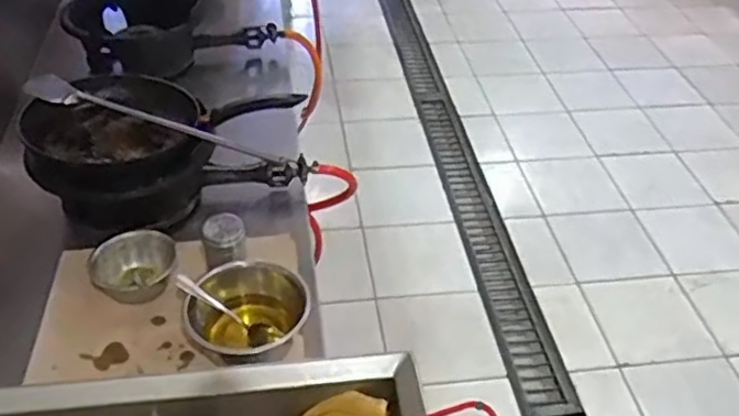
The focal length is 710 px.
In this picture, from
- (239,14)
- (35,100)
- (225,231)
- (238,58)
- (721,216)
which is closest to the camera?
(225,231)

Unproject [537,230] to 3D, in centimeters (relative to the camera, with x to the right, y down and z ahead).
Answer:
(53.6, 7.2, 226.5)

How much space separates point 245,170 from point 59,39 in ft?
2.63

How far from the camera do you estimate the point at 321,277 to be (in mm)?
2016

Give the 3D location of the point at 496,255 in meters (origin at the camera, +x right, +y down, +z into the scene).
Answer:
(0.392, 0.147, 2.184)

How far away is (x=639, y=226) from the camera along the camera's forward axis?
7.396 ft

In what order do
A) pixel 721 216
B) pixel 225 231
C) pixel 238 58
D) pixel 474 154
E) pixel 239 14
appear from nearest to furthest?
pixel 225 231, pixel 238 58, pixel 239 14, pixel 721 216, pixel 474 154

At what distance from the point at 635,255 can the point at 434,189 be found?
674mm

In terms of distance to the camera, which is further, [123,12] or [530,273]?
[530,273]

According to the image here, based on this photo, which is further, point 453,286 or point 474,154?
point 474,154

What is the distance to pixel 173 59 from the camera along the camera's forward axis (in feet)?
5.14

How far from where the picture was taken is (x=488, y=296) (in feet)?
6.75

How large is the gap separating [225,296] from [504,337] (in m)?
1.10

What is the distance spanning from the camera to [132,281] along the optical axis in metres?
1.10

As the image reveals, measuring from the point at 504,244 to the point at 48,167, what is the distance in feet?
4.81

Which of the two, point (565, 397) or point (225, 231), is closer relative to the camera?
point (225, 231)

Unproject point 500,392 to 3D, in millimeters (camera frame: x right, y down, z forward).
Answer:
(327, 458, 1762)

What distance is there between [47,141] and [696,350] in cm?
166.2

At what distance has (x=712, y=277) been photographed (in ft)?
6.93

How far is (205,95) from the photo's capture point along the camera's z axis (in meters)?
1.61

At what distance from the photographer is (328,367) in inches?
30.07

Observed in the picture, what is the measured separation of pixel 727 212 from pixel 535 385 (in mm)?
1034

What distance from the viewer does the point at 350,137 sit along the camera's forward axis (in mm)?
2655
